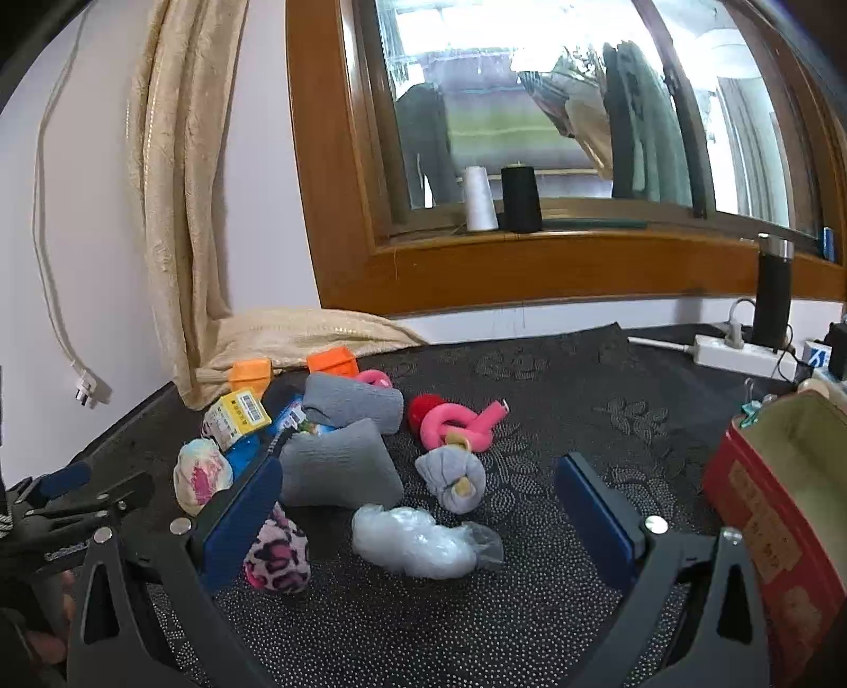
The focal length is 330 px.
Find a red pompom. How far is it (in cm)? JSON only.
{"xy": [420, 407], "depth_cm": 28.4}
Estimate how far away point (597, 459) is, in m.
0.227
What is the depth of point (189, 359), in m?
0.420
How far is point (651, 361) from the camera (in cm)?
34.8
